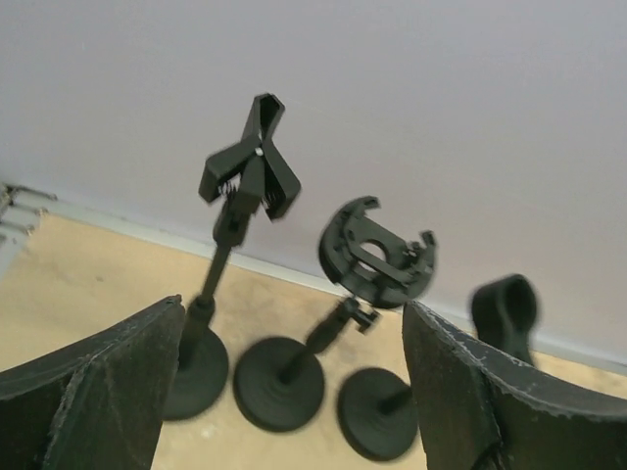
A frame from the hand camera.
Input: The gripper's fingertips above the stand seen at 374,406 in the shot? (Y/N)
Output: Y
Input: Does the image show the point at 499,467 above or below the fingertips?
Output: below
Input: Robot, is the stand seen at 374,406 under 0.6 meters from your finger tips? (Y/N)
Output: Y
